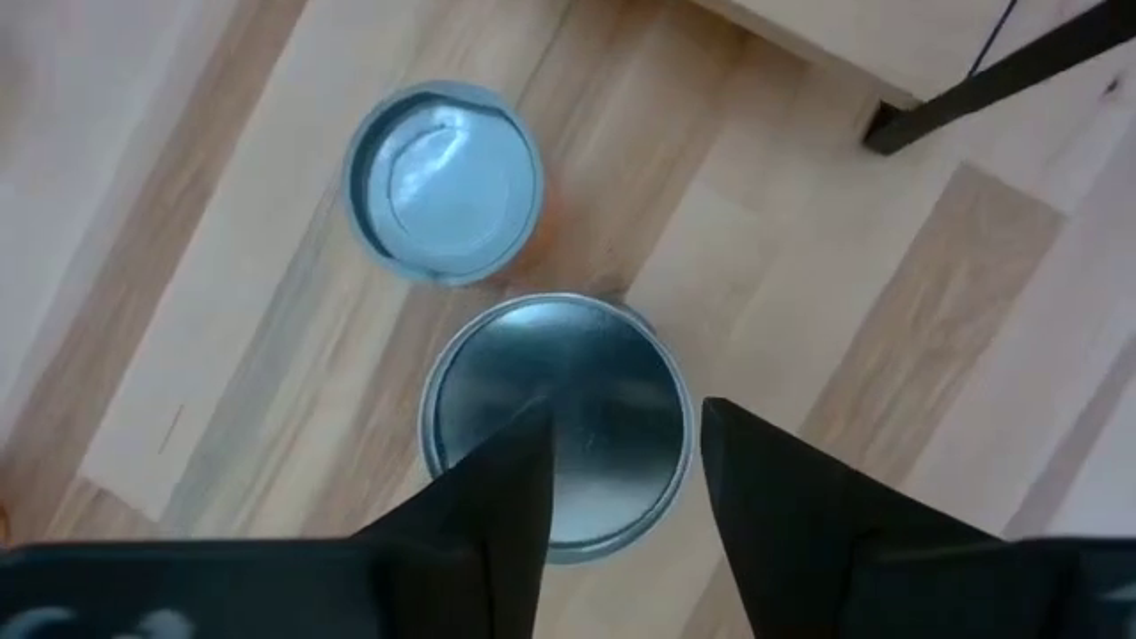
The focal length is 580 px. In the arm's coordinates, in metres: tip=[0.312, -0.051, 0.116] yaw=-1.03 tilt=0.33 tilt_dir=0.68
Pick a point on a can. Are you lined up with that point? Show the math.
Can: pixel (558, 347)
Where the gripper would land: (618, 382)
Gap right in the picture ~ -0.019 m
Gap up in the picture ~ 0.011 m
Picture right, in the arm's axes = (cos(yaw), sin(yaw)) = (cos(-1.03), sin(-1.03)) = (0.515, -0.857)
Picture up, in the arm's axes = (-sin(yaw), cos(yaw)) = (0.857, 0.515)
Move = gap right * picture right + gap up * picture up = -0.019 * (0.515, -0.857) + 0.011 * (0.857, 0.515) = (0.000, 0.022) m
Goal = tip + move = (0.312, -0.051) + (0.000, 0.022) = (0.312, -0.029) m
Distance to move = sqrt(0.000**2 + 0.022**2) = 0.022 m
Lined up (within 0.02 m)? 0.022 >= 0.02, so no
